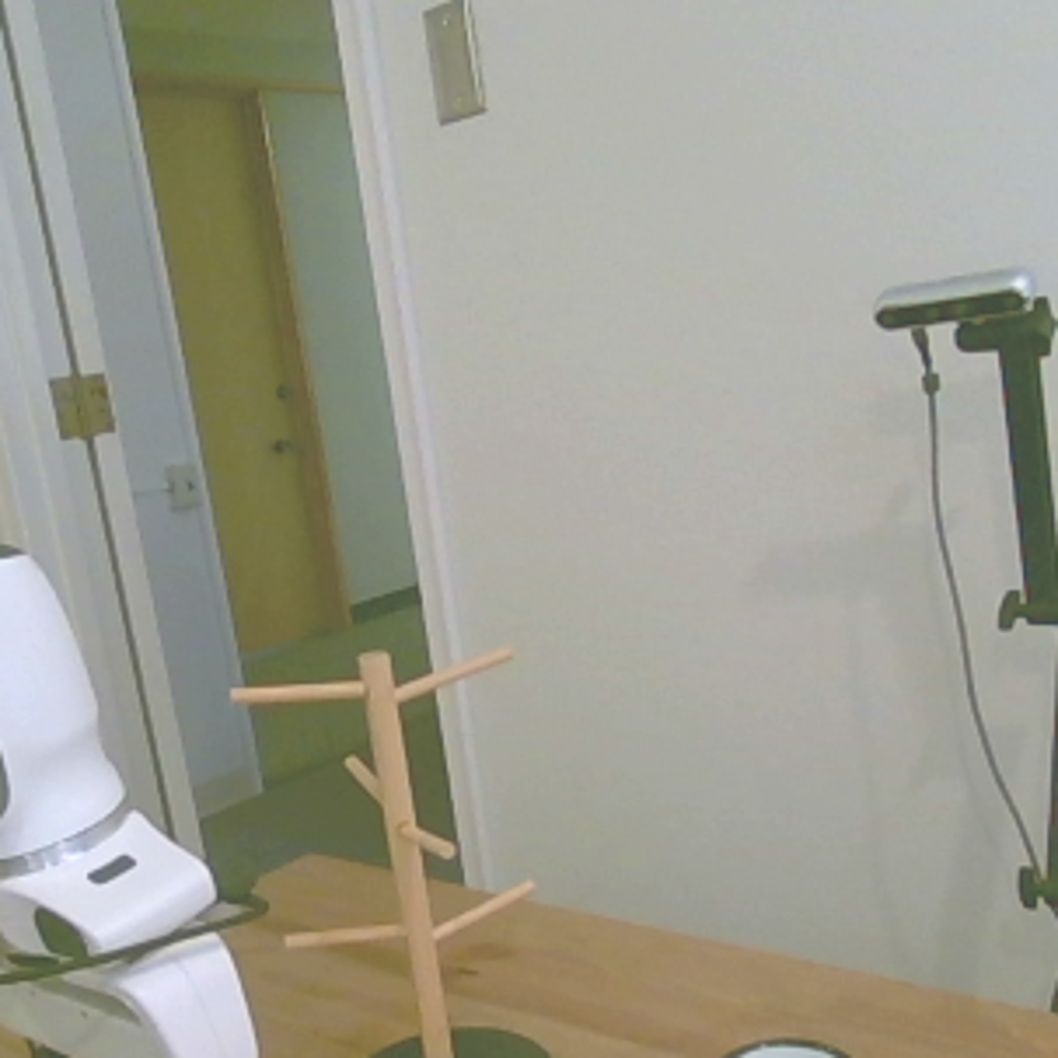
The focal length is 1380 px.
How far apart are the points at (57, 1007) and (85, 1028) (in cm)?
2.2
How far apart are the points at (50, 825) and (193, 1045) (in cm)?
11.4
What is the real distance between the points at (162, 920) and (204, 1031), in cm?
5.3
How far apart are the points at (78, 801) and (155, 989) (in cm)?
9.1
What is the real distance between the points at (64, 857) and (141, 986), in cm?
6.9
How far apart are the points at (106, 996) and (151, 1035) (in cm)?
3.6
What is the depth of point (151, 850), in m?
0.626
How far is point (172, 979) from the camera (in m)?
0.595
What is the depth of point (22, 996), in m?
0.683
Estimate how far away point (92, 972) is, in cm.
60.2
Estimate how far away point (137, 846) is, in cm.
62.8
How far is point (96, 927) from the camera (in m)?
0.581
